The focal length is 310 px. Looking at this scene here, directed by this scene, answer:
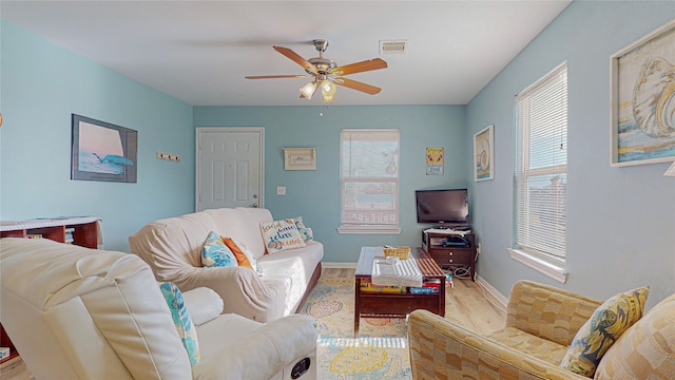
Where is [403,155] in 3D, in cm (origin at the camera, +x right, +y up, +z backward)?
(99, 52, -467)

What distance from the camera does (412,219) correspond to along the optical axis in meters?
4.64

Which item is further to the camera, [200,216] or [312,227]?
[312,227]

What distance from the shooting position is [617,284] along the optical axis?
1.68m

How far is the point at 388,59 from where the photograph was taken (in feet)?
9.91

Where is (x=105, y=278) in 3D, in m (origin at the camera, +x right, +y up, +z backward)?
(-0.53, -0.20, -0.71)

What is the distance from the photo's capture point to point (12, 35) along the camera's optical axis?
2.41 m

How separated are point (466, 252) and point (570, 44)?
2.59 meters

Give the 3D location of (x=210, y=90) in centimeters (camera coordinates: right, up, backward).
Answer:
(-167, 131, -407)

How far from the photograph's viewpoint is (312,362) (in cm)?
128

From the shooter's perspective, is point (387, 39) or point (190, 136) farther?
point (190, 136)

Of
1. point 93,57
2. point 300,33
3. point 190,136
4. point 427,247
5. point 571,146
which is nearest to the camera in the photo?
point 571,146

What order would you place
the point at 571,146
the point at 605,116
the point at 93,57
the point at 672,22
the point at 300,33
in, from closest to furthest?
the point at 672,22 → the point at 605,116 → the point at 571,146 → the point at 300,33 → the point at 93,57

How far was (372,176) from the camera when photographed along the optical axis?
4.74 meters

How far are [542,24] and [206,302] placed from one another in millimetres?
2972

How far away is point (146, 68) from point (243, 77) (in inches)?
39.1

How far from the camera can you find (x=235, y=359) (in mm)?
1012

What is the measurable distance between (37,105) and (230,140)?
7.94 ft

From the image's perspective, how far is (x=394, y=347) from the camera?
7.27 feet

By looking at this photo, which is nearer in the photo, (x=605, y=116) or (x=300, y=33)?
(x=605, y=116)

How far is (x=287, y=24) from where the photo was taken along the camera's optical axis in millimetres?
2400

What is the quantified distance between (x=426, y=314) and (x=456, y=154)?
3.88 metres

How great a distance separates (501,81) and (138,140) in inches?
166
